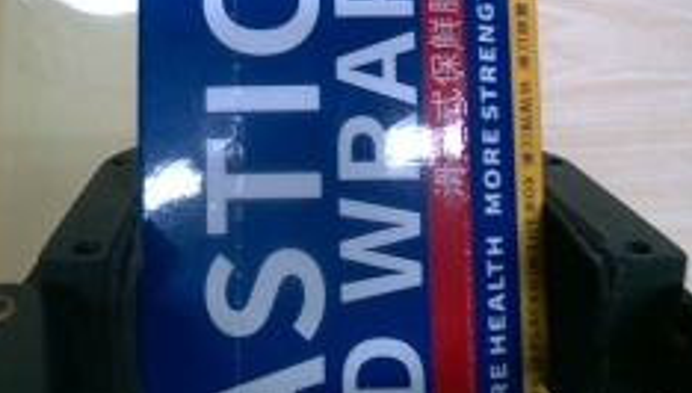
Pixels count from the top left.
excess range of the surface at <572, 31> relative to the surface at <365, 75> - 28.6 centimeters.
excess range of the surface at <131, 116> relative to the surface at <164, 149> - 22.2 centimeters.
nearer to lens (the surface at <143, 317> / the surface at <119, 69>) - The surface at <143, 317>.
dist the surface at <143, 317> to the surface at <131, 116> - 24.2 centimeters.
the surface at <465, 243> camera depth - 8.5 centimeters.
